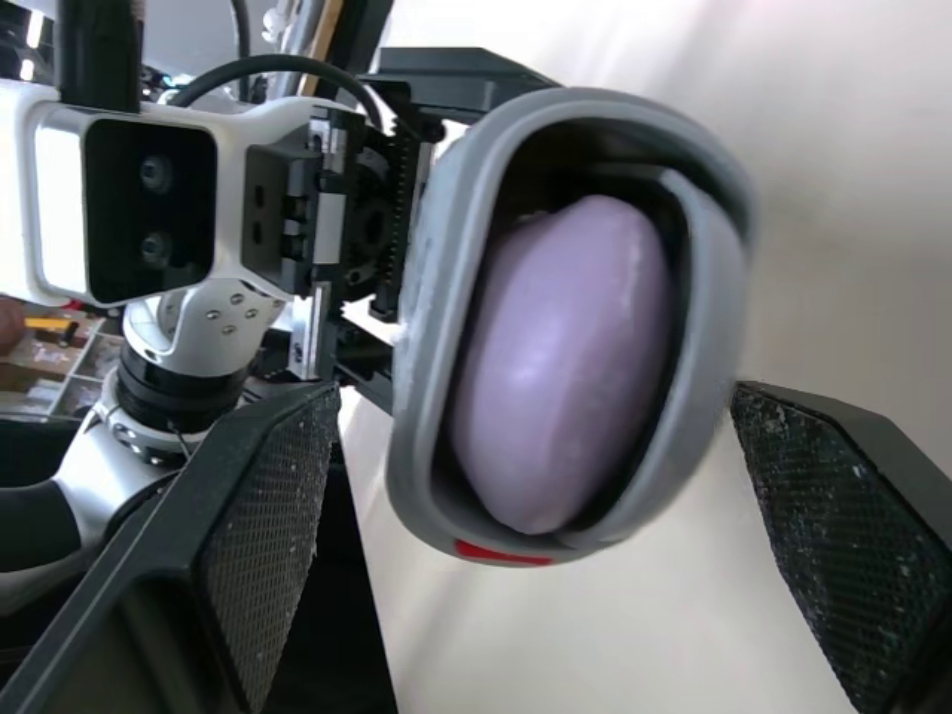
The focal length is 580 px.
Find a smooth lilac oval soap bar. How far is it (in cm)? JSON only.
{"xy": [567, 348], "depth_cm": 6.6}
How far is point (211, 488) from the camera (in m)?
0.062
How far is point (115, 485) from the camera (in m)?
0.298
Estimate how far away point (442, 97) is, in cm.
14.4
